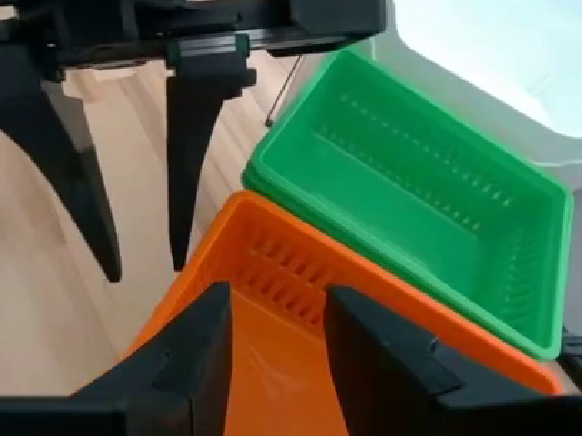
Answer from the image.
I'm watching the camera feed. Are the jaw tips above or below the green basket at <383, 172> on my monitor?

Below.

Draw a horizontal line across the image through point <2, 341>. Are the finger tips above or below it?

Above.

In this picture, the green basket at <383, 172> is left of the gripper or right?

right

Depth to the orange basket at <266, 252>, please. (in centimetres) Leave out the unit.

20.6

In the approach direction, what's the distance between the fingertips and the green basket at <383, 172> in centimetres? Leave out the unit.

18.6

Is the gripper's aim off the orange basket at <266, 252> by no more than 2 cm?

No.

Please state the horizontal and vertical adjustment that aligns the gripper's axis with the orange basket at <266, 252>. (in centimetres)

0.1 to the right, then 3.0 down

